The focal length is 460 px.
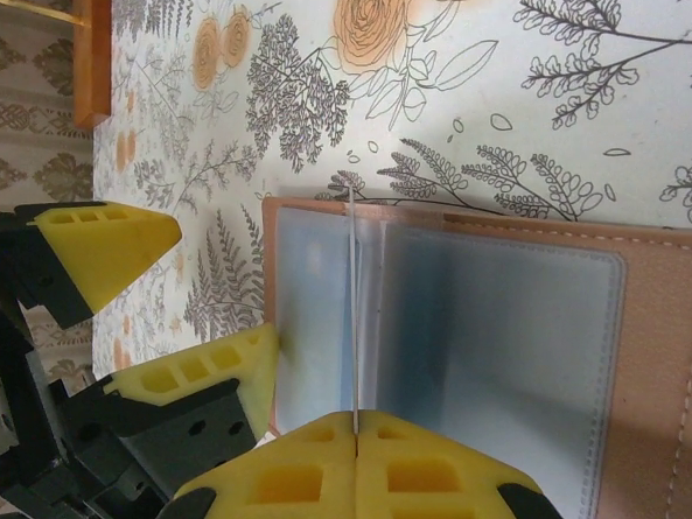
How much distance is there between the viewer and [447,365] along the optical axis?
0.397 feet

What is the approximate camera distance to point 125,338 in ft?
1.43

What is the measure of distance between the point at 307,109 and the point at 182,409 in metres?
0.12

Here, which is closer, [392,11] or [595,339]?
[595,339]

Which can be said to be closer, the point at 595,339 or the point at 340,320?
the point at 595,339

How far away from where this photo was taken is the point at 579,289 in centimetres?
9.3

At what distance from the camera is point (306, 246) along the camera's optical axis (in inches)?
6.73

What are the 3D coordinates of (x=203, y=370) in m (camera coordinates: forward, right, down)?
(0.151, -0.047, 0.037)

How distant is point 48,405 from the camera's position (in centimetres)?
16.0

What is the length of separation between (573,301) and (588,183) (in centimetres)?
2.5

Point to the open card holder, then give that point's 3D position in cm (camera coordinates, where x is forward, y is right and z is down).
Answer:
(500, 332), at (10.8, 3.7, 1.8)

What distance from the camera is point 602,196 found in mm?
94

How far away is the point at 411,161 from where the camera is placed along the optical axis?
137 mm

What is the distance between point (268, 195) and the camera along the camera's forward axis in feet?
0.68

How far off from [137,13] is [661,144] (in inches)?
16.43

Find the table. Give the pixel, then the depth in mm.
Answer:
[580, 89], 97 mm

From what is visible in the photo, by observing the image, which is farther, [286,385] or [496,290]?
[286,385]

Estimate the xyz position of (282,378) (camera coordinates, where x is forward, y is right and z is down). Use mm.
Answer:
(187, -26, 49)
